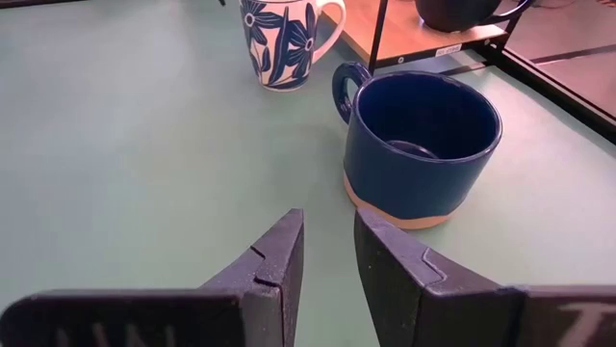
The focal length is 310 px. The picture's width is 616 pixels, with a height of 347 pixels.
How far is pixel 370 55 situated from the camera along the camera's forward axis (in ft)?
1.172

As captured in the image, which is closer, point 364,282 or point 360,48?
point 364,282

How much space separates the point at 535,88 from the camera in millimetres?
396

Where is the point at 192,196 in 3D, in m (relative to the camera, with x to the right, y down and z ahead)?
(-0.100, 0.019, 0.274)

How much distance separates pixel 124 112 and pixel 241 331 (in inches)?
15.05

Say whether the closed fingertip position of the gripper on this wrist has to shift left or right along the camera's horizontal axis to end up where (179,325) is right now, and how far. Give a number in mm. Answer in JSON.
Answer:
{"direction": "left", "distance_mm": 25}

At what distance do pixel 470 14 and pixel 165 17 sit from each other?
0.459 m

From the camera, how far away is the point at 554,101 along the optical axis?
38.0 cm

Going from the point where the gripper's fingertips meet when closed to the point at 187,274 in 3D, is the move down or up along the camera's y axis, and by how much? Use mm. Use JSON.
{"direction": "down", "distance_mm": 54}

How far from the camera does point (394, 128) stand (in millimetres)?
295

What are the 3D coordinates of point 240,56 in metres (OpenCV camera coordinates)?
(-0.093, -0.164, 0.434)

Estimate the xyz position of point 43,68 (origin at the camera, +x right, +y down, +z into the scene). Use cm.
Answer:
(-34.6, -13.9, 40.6)

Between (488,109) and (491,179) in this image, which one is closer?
(488,109)

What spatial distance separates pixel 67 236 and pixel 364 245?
0.258 m

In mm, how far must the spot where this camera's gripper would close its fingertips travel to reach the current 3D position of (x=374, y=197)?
136

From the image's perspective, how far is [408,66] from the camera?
1.381 ft

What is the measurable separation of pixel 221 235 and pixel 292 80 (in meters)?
0.199

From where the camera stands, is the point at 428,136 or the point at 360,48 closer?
the point at 428,136

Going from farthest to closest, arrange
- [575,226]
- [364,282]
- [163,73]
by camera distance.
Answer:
[163,73] > [575,226] > [364,282]

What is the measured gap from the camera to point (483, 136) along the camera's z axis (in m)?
0.233

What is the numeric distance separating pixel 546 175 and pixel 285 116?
0.873 ft

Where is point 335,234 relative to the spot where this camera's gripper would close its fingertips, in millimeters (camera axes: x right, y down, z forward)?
(12, 29, 142)

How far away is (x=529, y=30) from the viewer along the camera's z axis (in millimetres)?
507

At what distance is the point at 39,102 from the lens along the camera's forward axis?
35.9 cm

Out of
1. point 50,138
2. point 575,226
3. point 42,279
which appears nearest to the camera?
point 42,279

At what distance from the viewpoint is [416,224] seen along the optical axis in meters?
0.248

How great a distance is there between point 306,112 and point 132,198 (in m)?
0.195
